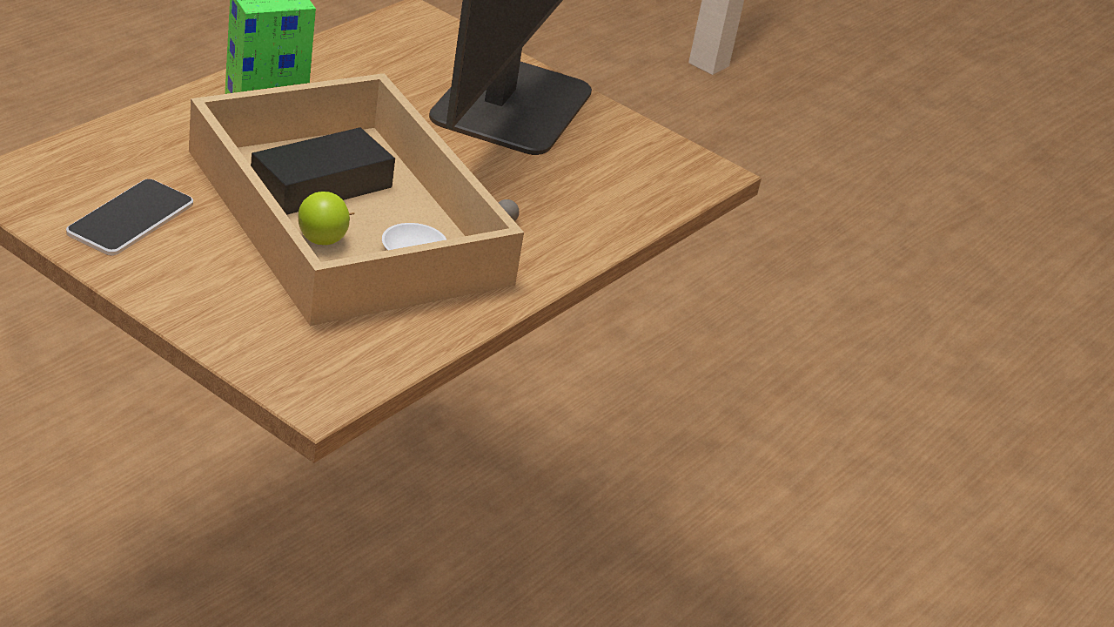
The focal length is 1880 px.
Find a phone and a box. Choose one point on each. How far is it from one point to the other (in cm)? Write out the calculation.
Phone: pixel (130, 217), depth ≈ 218.5 cm
Box: pixel (269, 43), depth ≈ 236.5 cm
Difference across the image ≈ 26.4 cm
Depth difference = 236.5 − 218.5 = 18.0 cm
Total distance = √(difference across the image² + depth difference²) = √(26.4² + 18.0²) = 32.0 cm
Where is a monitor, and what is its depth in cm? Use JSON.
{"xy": [516, 86], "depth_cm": 257.4}
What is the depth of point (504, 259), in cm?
217.0
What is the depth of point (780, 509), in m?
3.18
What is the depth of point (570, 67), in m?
4.35
